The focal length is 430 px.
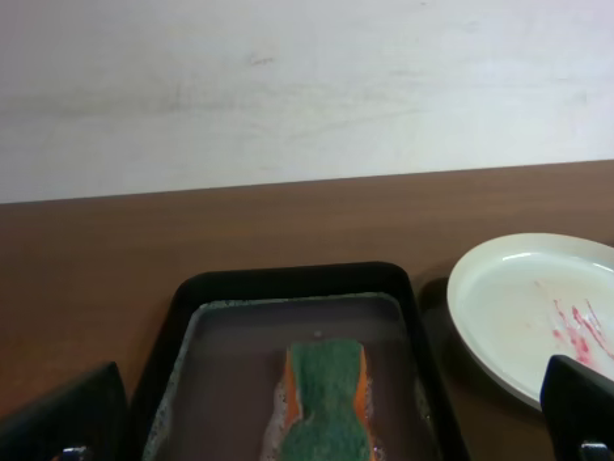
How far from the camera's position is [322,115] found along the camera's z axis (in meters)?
0.586

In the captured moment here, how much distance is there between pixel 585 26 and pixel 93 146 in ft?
2.238

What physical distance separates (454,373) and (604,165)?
502 millimetres

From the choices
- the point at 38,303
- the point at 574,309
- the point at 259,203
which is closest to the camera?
the point at 574,309

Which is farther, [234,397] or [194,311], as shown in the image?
[194,311]

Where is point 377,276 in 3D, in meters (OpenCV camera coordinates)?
(0.061, 0.040, 0.362)

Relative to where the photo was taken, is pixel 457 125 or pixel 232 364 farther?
pixel 457 125

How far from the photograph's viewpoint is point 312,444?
0.232 metres

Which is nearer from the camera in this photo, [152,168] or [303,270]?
[303,270]

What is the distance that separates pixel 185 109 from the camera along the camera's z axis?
57.8 centimetres

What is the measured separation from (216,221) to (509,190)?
39.0 cm

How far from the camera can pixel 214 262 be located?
45.7 centimetres

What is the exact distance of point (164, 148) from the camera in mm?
604

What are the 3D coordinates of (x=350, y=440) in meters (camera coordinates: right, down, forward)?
(0.024, 0.116, 0.232)

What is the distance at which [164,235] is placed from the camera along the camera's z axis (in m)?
0.518

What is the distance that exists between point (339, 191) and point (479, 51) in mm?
264

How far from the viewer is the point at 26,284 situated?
448 mm

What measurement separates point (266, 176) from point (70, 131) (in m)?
0.266

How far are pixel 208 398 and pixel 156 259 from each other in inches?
8.72

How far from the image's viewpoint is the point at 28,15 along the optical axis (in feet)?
1.706

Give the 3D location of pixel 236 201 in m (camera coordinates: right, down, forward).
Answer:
(-0.095, -0.040, 0.590)

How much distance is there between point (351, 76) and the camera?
0.562 meters

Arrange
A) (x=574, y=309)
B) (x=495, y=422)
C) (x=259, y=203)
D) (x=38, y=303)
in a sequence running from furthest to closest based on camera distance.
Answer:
(x=259, y=203), (x=38, y=303), (x=574, y=309), (x=495, y=422)
